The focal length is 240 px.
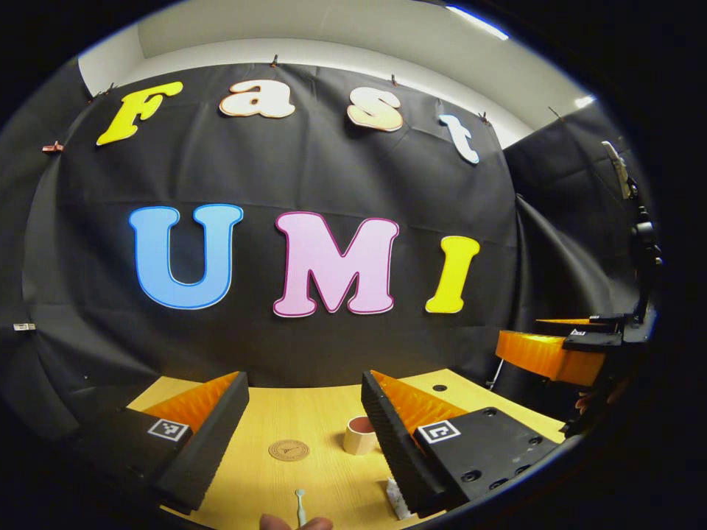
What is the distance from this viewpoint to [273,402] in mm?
572

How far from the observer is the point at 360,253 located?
0.64 m

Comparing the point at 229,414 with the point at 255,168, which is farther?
the point at 255,168

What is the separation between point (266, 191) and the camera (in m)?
0.55

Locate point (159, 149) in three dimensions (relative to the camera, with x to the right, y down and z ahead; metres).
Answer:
(-0.531, -0.396, 0.423)

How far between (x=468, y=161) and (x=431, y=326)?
2.303 feet

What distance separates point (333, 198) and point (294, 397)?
27.25 inches

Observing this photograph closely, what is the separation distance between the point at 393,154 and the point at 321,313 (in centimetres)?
59.0

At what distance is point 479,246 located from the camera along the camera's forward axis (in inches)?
30.79

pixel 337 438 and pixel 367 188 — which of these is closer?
pixel 337 438

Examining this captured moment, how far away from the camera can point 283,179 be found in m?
0.56

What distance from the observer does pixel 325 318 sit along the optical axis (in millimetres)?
631

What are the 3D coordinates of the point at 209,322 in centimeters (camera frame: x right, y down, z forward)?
(-37.9, 17.6, 52.7)

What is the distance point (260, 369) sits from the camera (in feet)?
1.99

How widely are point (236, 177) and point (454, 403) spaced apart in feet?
3.27

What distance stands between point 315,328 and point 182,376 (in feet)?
1.63

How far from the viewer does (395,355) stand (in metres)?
0.73

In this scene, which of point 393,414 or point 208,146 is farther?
point 208,146

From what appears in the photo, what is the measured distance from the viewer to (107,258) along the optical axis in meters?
0.39

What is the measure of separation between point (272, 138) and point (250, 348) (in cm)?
68.7

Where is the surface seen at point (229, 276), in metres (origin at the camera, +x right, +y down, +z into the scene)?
(-0.306, 0.032, 0.525)
